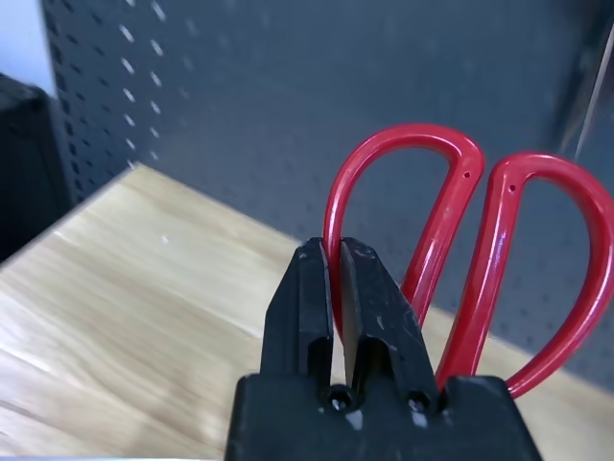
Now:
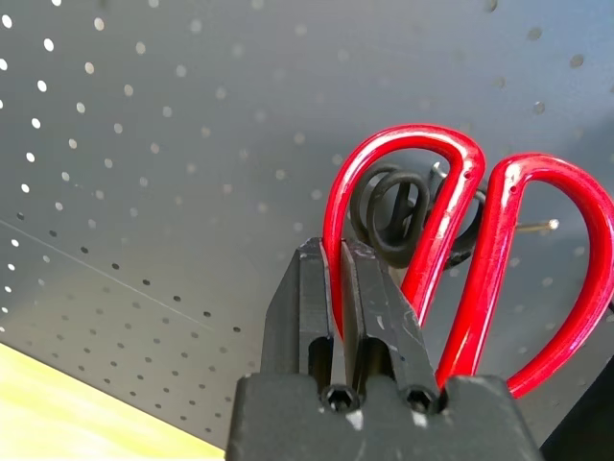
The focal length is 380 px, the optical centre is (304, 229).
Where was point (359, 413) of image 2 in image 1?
on the gripper
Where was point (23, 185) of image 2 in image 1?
out of view
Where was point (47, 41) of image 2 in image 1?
out of view
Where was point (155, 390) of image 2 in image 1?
[297, 206]
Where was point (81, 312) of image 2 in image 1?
[220, 118]
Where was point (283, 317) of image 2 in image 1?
on the gripper
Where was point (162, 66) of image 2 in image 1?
out of view
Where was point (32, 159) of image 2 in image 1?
out of view
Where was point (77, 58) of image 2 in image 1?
out of view
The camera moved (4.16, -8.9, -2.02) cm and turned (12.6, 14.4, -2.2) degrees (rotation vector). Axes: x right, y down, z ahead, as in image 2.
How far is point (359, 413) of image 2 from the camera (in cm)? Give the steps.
In image 1: it moves with the camera, so can't triangulate
Depth ≈ 5.7 cm
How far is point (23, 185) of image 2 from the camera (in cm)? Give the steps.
In image 1: out of view, so can't triangulate
Depth ≈ 24.5 cm
